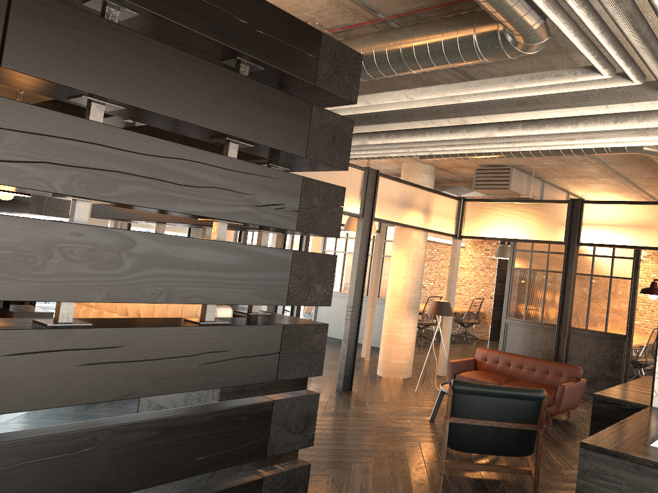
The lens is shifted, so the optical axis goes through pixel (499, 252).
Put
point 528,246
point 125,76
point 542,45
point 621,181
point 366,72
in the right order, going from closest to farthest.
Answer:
point 125,76 < point 542,45 < point 366,72 < point 621,181 < point 528,246

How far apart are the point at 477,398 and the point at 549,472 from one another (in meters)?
1.10

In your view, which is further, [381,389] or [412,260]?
[412,260]

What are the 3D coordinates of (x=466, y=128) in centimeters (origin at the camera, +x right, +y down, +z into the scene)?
(-27, -102, 443)

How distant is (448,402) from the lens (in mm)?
3832

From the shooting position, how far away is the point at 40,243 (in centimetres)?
188

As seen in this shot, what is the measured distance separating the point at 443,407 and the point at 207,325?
13.5 feet

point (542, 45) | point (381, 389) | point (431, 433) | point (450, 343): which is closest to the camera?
point (542, 45)

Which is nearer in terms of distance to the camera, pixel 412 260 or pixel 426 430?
pixel 426 430

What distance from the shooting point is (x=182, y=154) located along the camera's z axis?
7.41 ft

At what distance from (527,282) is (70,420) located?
23.1 feet

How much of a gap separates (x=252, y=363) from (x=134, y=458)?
59 centimetres

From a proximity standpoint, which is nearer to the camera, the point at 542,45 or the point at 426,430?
the point at 542,45

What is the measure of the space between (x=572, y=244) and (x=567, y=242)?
8 cm

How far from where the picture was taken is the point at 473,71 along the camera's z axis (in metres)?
4.07

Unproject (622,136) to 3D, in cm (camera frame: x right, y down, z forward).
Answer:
(96, -89, 413)

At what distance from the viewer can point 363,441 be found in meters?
4.70

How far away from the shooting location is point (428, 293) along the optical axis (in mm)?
14526

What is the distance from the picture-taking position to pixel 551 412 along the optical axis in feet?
19.3

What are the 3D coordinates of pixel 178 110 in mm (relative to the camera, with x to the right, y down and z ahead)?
(-1341, -594, 2236)

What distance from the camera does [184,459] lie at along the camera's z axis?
7.73 ft

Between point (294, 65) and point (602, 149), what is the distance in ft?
9.10

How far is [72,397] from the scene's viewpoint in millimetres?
1986
